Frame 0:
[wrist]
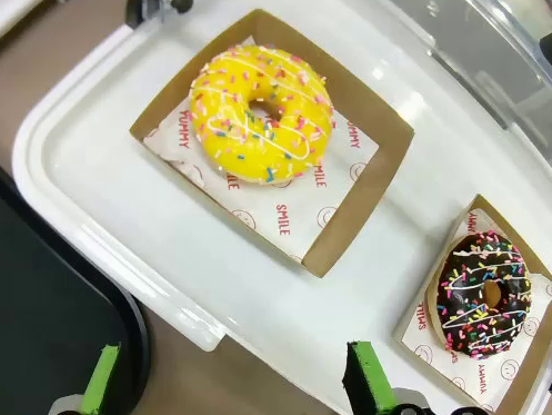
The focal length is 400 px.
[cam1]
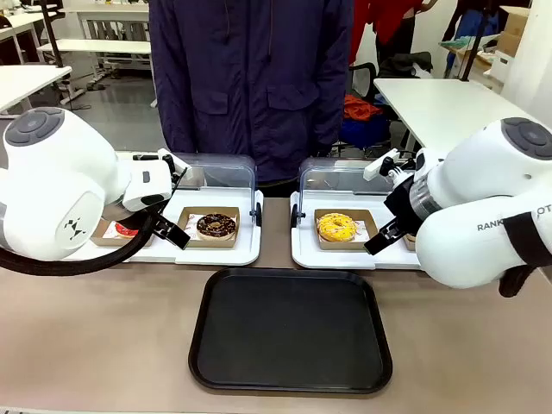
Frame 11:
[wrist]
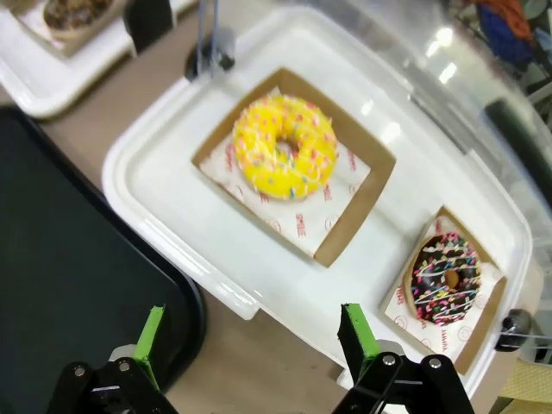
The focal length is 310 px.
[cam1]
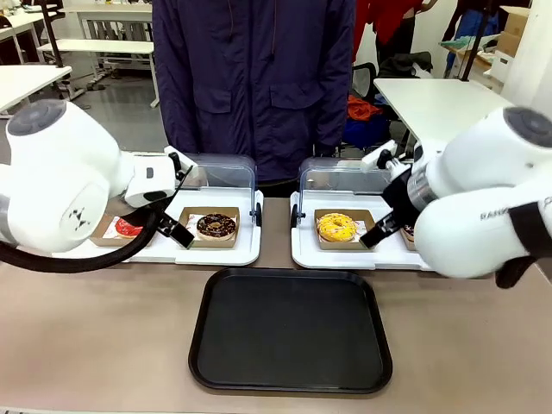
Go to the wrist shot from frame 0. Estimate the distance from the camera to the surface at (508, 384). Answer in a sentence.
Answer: It's 27.0 centimetres away.
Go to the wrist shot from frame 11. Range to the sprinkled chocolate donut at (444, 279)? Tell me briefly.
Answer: Around 26.4 centimetres.
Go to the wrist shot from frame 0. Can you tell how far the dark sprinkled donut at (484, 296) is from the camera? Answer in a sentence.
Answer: Its depth is about 25.3 centimetres.
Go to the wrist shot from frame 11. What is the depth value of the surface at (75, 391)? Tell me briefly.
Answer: Estimated at 6.9 centimetres.
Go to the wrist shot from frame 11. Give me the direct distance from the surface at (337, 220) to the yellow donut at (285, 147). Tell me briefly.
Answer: approx 8.2 centimetres
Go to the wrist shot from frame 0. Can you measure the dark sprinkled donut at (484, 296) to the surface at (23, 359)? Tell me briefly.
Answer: Best guess: 31.0 centimetres.
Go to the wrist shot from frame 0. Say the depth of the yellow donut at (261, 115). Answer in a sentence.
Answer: The camera is 25.1 centimetres from the yellow donut at (261, 115).
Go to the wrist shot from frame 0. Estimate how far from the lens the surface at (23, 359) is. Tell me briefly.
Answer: About 20.3 centimetres.
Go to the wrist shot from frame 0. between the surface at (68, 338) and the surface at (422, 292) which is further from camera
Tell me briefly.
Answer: the surface at (422, 292)
